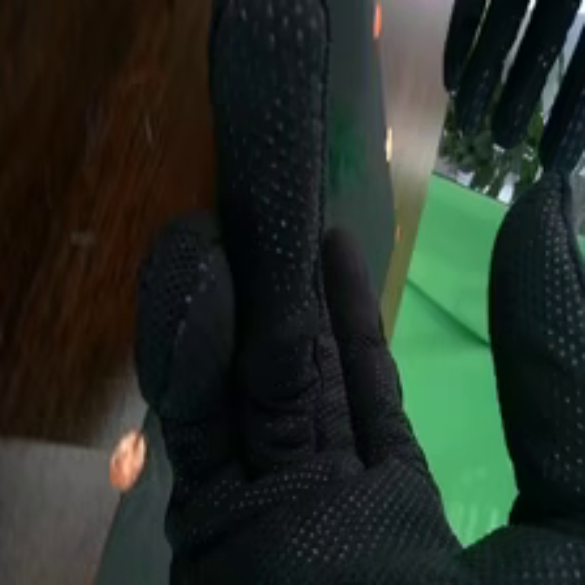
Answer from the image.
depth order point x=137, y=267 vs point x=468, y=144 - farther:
point x=468, y=144
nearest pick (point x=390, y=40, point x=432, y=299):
point x=390, y=40
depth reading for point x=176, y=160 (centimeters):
10.2
